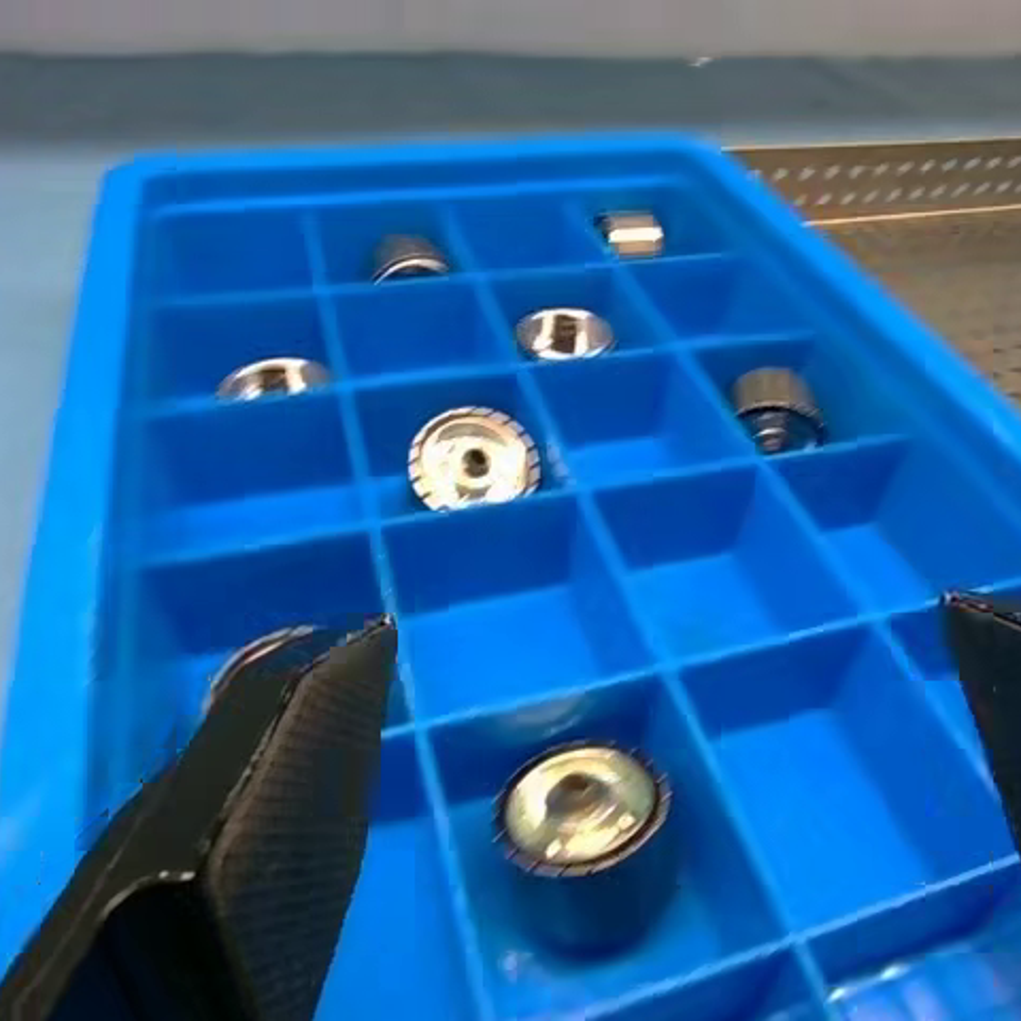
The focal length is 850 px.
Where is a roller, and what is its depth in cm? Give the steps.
Position in the image: (579, 805)
Endpoints: (586, 743), (586, 953)
Span in the image = 953 - 743 = 210 px
True span: about 3.9 cm
Distance = focal length * true span / span in the image = 850 * 3.9 / 210 = 15.8 cm
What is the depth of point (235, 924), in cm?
6.2
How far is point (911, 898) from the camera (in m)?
0.146
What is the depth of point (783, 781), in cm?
19.5
